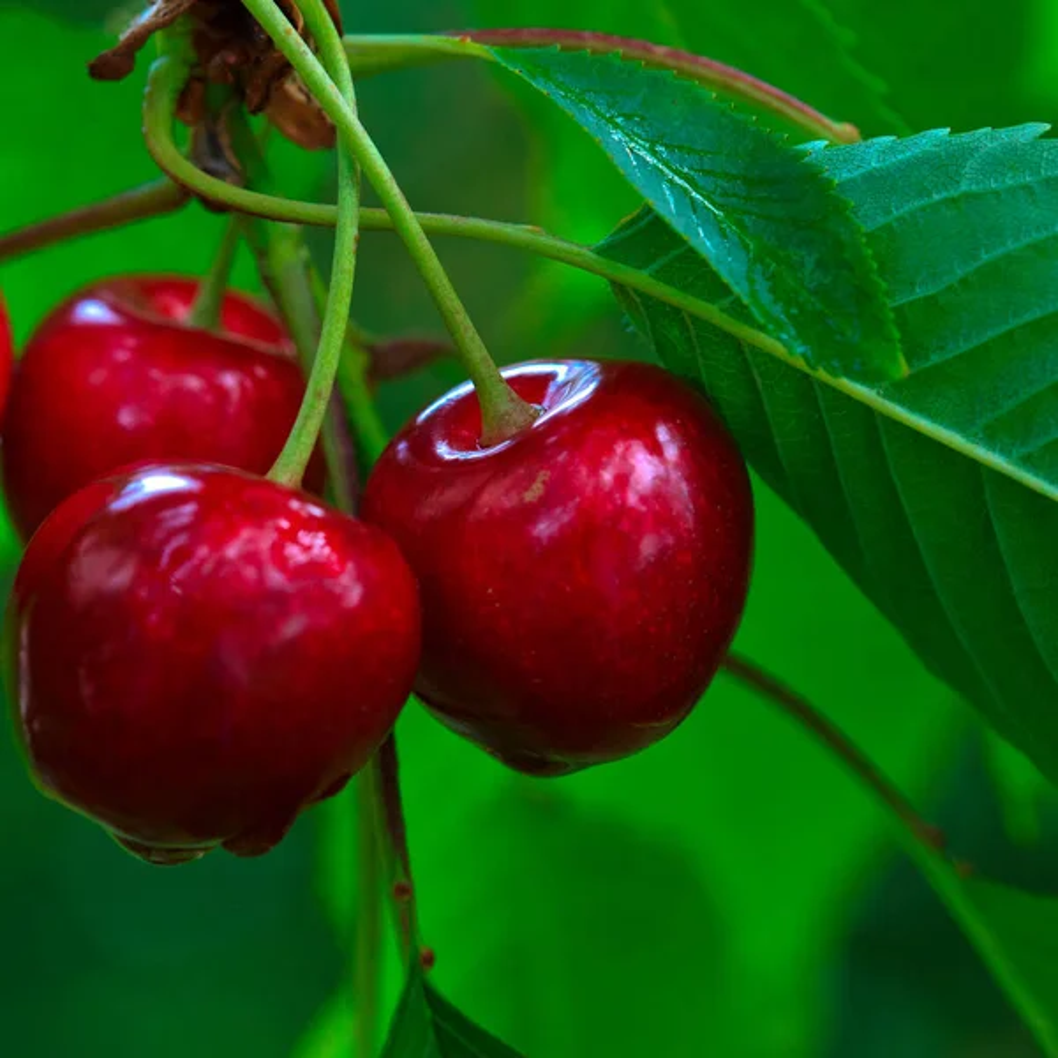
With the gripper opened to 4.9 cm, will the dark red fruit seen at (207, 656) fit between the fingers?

yes

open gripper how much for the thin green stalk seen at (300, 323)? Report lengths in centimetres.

About 0.2 cm, judging by the image.

